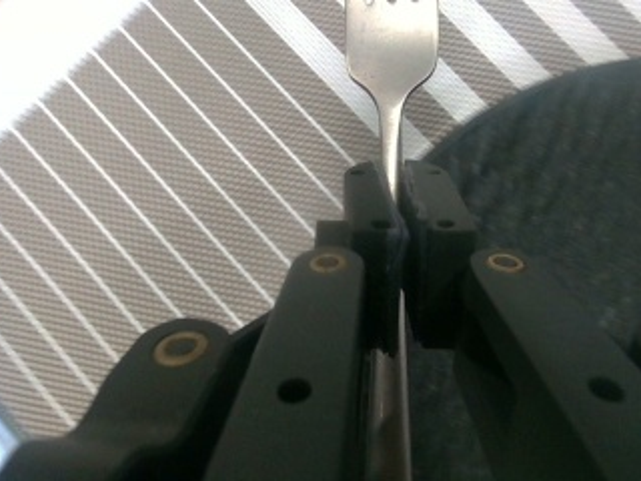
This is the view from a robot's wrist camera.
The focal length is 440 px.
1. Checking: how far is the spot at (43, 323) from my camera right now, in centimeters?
Looks like 14.6 centimeters.
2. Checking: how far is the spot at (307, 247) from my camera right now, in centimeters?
Looks like 13.8 centimeters.
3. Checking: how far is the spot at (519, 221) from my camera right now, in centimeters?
Looks like 12.1 centimeters.
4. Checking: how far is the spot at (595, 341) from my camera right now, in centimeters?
Looks like 5.7 centimeters.
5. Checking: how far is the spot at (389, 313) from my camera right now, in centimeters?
Looks like 8.9 centimeters.
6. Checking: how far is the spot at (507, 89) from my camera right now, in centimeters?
Looks like 13.4 centimeters.
